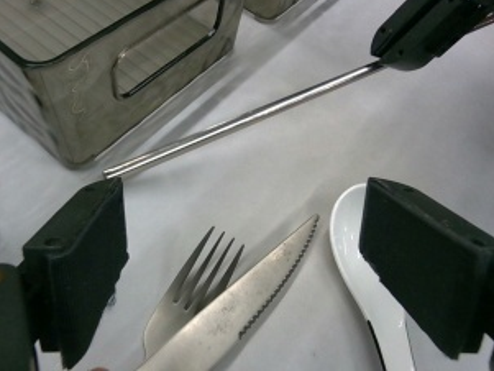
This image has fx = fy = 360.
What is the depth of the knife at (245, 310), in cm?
15.4
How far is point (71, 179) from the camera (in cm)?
19.0
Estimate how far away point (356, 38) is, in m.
0.287
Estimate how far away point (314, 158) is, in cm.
21.9
